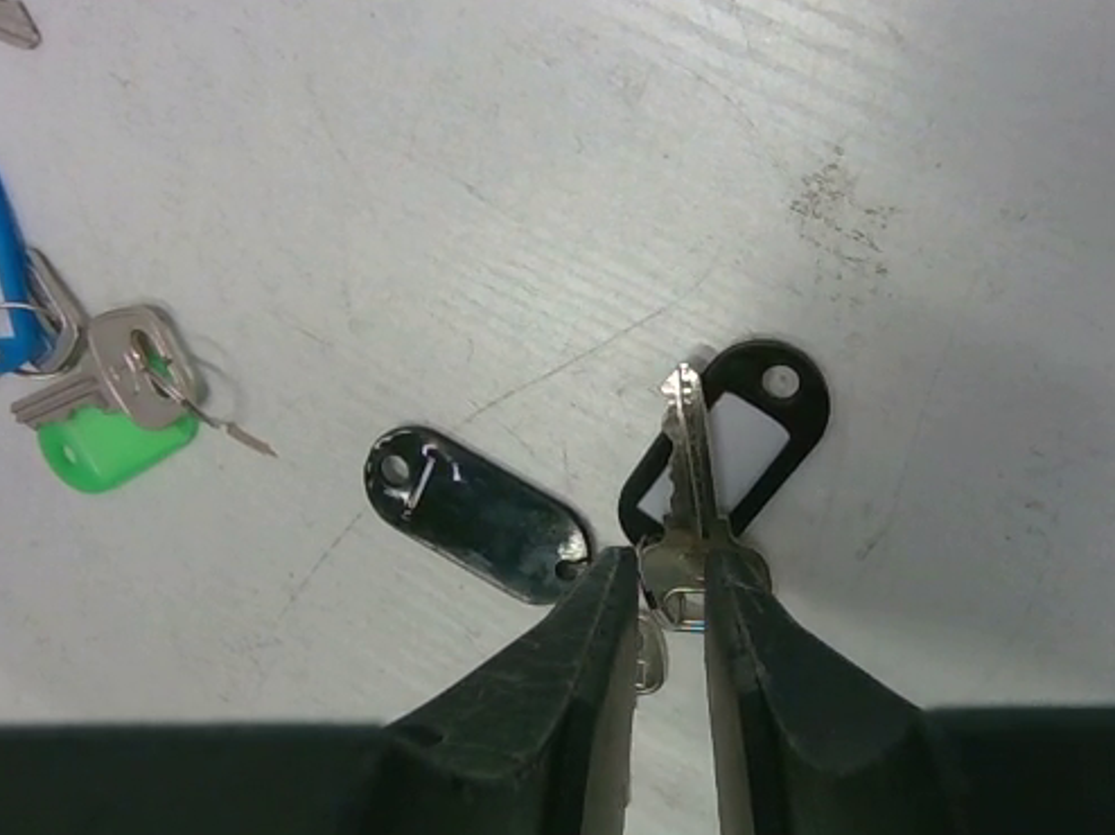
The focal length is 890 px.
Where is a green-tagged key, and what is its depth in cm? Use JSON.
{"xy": [95, 447], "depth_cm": 19.6}
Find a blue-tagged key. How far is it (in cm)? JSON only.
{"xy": [5, 335], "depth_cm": 18.6}
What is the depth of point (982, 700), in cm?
16.0
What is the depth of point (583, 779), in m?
0.07
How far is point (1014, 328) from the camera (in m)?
0.13
